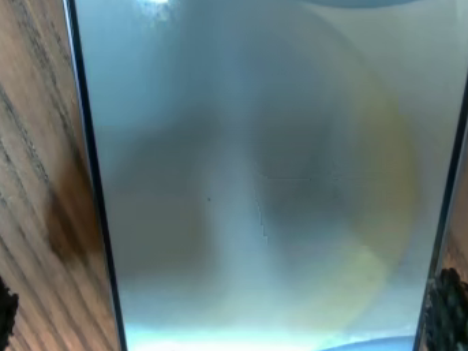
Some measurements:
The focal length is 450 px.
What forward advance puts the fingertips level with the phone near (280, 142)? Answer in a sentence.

Measured along the approach axis, the fingertips are short of the phone near (280, 142) by 6 mm.

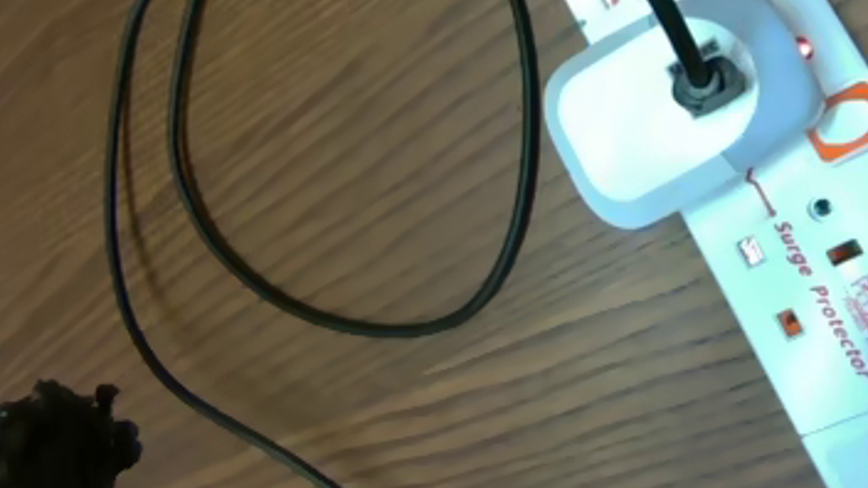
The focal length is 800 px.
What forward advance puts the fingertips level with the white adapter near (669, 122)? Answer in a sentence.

Measured along the approach axis, the fingertips are short of the white adapter near (669, 122) by 115 mm.

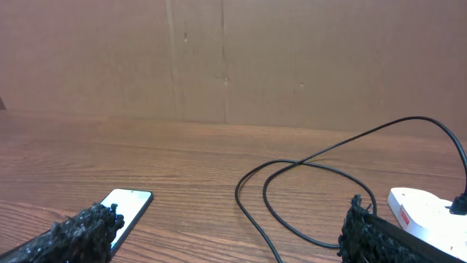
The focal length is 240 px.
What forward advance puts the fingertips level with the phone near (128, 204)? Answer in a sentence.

Measured along the approach axis, the fingertips are short of the phone near (128, 204) by 211 mm.

